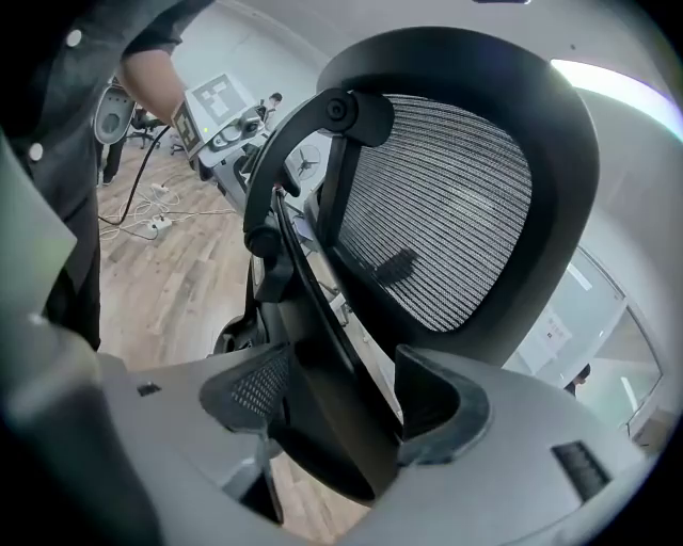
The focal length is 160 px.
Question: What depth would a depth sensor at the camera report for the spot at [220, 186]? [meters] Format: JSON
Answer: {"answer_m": 0.16}

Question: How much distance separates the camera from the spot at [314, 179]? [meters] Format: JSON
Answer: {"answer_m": 3.12}

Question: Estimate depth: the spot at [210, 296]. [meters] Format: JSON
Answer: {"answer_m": 0.89}

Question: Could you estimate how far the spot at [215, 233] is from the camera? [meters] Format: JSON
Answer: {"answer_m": 1.27}

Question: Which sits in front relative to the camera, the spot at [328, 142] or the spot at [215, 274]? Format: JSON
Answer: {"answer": "spot at [215, 274]"}

